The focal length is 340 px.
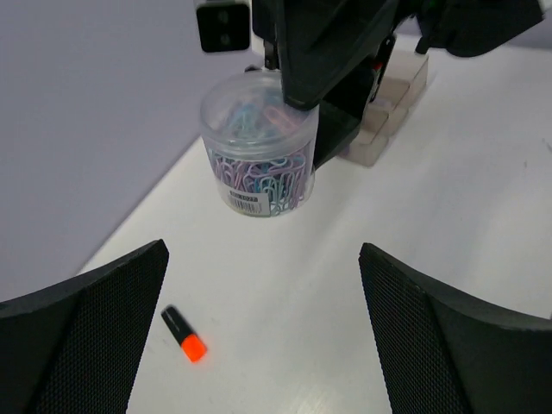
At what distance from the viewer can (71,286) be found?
0.307 ft

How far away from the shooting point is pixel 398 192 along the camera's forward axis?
0.554 meters

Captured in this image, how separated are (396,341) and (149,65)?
0.663 meters

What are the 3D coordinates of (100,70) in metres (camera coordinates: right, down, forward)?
(-0.293, -0.234, 0.562)

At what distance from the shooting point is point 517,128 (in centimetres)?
55.1

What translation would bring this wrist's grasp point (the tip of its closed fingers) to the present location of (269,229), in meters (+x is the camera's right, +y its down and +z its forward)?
(-0.003, 0.018, 0.440)

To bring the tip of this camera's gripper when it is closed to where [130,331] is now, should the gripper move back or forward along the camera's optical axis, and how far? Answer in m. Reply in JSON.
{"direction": "back", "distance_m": 0.034}

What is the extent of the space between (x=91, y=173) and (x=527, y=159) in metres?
0.736

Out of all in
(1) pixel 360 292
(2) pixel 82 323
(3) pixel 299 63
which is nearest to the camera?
(2) pixel 82 323

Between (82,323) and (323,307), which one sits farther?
(323,307)

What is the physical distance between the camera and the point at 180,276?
0.591m

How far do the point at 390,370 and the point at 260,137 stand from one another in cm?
10.5

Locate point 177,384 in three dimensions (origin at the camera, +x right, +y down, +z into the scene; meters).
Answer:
(-0.144, 0.258, 0.493)

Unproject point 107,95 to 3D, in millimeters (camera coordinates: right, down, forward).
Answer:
(-294, -200, 587)

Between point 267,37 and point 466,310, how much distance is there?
22.1cm

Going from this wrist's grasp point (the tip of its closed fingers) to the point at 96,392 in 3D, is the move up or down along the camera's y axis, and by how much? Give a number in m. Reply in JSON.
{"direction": "down", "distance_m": 0.034}

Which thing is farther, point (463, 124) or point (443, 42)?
point (463, 124)

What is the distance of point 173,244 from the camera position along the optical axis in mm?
633

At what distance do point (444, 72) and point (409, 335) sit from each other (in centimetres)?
71.1

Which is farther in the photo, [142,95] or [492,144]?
[142,95]

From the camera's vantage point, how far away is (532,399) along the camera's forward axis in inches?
2.13

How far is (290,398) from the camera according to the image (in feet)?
1.448

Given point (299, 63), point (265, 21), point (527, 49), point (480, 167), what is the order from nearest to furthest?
point (299, 63) < point (265, 21) < point (480, 167) < point (527, 49)

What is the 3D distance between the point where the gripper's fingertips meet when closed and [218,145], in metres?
0.052

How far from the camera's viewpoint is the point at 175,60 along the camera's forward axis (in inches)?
26.12

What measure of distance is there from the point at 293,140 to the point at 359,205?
432 mm

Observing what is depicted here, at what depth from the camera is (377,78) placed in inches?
8.54
